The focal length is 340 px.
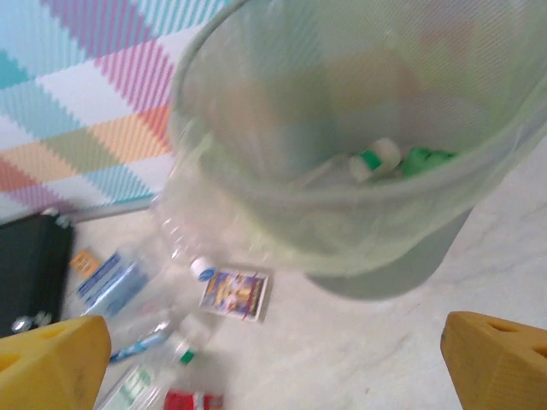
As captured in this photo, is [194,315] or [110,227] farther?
[110,227]

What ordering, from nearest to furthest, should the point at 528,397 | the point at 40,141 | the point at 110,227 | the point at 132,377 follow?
the point at 528,397 < the point at 132,377 < the point at 40,141 < the point at 110,227

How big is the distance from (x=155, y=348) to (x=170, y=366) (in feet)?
0.10

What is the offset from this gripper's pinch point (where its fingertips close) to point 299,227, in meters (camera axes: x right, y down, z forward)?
(0.017, -0.022, 0.110)

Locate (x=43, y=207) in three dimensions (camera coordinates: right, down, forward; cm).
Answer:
(-44.7, 0.2, 65.8)

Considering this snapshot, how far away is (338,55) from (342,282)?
0.25 metres

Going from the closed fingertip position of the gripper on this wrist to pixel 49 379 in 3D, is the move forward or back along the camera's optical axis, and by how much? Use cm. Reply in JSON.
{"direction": "back", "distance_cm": 2.3}

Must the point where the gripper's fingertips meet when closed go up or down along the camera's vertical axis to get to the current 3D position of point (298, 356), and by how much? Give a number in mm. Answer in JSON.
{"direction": "down", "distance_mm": 147}

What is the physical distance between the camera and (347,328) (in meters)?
0.40

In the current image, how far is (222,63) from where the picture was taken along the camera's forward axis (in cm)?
30.3

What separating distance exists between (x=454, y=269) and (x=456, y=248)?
0.089 ft

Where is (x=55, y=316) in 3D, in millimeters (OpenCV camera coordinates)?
(-333, 172, 519)

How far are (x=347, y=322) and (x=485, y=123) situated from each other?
0.26 metres

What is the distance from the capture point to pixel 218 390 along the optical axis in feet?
1.35

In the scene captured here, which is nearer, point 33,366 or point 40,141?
point 33,366

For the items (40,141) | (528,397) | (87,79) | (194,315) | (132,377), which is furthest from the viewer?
(40,141)

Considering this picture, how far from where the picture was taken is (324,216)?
18.1cm

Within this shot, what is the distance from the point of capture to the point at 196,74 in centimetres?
27.8

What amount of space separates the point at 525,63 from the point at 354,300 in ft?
0.96

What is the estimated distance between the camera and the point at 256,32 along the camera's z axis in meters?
0.32

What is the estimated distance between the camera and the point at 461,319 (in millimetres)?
85

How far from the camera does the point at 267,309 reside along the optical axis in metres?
0.44

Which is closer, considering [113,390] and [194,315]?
[113,390]

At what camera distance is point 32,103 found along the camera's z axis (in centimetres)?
44.6

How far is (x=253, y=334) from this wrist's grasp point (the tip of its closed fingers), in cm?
36.6

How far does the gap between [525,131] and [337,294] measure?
0.979 ft

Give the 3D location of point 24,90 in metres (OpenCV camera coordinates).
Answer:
(-0.315, -0.149, 0.427)
